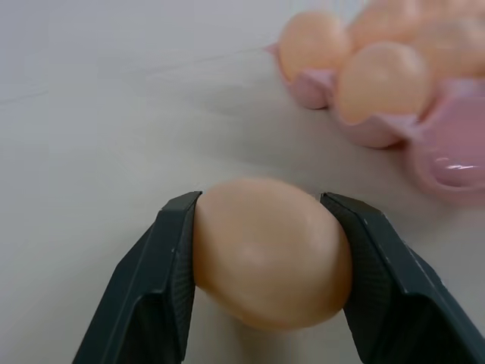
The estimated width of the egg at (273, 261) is 4.0 centimetres.
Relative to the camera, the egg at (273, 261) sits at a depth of 7.0 centimetres.
